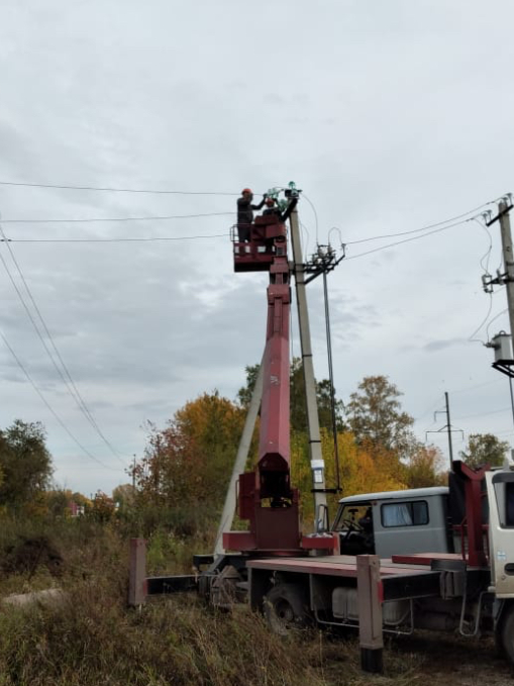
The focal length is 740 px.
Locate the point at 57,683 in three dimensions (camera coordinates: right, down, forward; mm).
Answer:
(-1813, 3091, 6501)

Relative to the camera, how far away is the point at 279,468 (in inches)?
443

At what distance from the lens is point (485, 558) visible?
8416 millimetres

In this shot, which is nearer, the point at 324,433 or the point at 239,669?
the point at 239,669

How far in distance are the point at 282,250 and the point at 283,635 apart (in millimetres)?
7174

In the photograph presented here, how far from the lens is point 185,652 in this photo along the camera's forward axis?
7214 mm

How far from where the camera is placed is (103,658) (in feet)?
23.7

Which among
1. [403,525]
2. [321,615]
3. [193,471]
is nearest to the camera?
[321,615]

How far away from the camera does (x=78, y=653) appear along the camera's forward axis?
7552mm

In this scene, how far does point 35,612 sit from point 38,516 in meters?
22.5

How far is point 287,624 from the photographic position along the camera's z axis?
9.82 meters

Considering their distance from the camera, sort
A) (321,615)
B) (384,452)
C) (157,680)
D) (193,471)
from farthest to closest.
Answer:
(384,452), (193,471), (321,615), (157,680)

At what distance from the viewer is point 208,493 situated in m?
32.7

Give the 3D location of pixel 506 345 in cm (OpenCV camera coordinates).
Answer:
(667, 7, 2028)

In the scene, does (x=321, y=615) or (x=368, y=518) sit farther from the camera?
(x=368, y=518)

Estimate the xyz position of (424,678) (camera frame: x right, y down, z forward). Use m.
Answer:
(1.71, 3.44, 7.56)

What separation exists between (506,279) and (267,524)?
505 inches

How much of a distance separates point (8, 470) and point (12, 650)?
36225 mm

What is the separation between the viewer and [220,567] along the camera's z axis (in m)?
11.7

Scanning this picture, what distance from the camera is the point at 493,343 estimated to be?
67.7 ft

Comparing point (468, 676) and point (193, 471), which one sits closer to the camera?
point (468, 676)

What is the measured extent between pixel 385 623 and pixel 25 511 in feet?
110

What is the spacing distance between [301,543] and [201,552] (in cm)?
954
